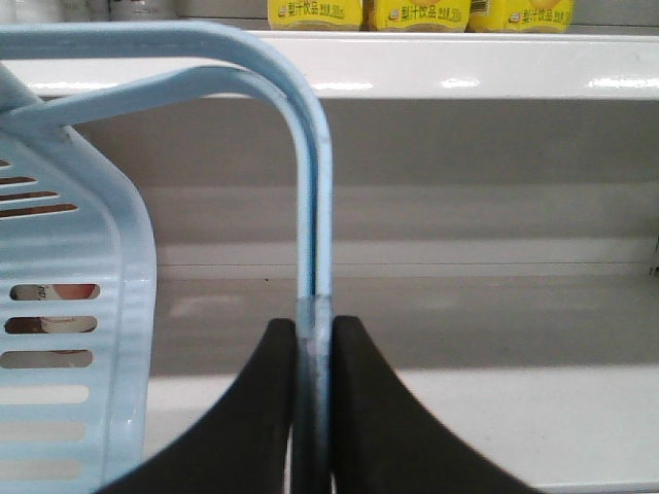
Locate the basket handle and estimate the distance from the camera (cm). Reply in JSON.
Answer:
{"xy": [314, 206], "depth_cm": 11.6}

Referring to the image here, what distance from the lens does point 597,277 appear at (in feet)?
2.23

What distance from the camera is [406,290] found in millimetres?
628

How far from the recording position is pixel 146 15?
45.4 cm

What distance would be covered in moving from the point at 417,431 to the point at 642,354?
55.5cm

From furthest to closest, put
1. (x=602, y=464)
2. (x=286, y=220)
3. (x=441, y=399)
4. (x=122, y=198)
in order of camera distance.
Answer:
(x=286, y=220)
(x=441, y=399)
(x=602, y=464)
(x=122, y=198)

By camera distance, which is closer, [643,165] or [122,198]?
[122,198]

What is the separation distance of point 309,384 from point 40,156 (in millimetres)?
155

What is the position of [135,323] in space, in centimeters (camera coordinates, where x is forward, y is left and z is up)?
(24.9, 8.9, -4.6)

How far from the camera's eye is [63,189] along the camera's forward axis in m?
0.22

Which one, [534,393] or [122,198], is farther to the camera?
[534,393]

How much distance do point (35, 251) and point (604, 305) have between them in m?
0.61

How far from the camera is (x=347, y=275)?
65.1cm

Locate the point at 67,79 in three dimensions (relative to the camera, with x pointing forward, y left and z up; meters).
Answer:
(0.226, 0.111, 0.067)

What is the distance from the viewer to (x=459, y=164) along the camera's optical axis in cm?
61.9

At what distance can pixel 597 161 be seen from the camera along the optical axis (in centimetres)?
63.1

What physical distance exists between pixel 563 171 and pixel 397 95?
18.18 inches

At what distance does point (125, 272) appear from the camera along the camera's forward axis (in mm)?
251
